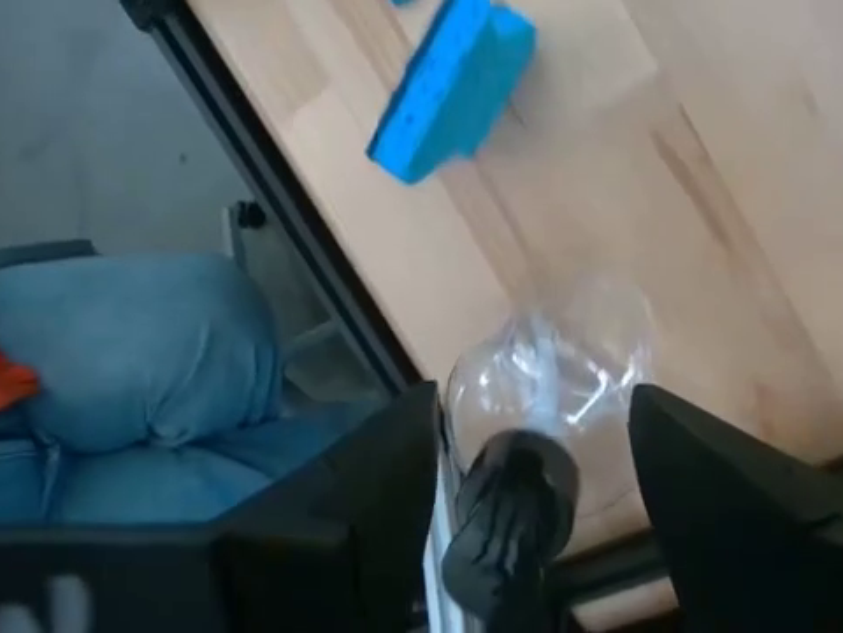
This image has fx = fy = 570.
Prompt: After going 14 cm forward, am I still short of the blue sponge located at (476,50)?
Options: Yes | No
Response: No

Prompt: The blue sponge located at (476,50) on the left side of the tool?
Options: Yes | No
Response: Yes

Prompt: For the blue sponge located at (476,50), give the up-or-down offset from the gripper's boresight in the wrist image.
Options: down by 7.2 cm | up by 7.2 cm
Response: up by 7.2 cm

